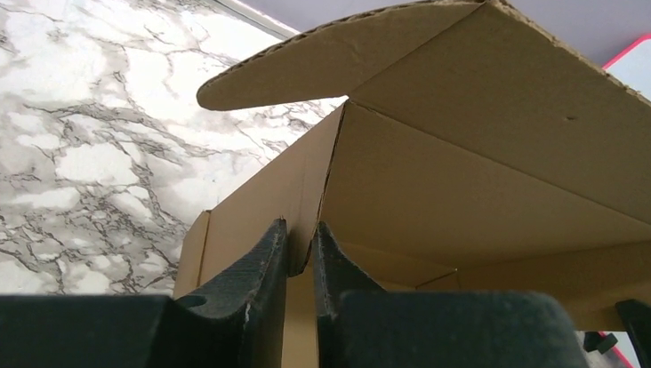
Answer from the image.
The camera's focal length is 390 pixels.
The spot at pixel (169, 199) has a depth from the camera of 0.33 m.
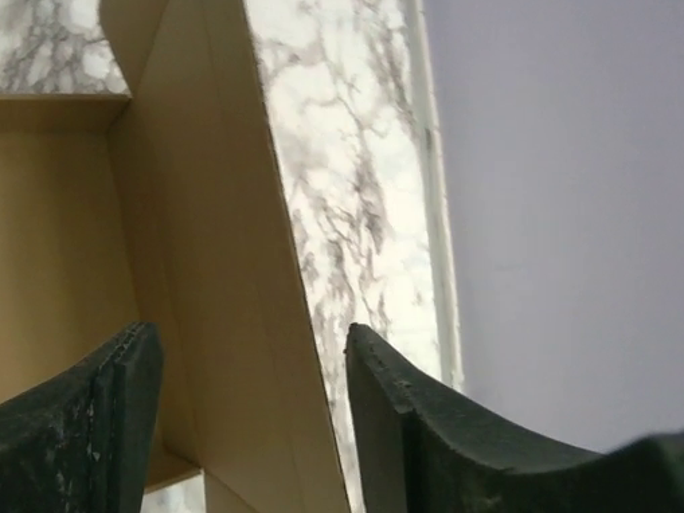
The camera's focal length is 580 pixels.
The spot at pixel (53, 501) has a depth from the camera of 0.07 m.
